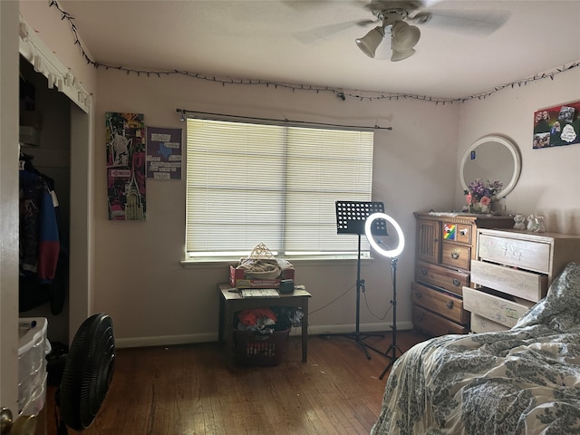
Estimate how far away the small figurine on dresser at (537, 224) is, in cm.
293.3
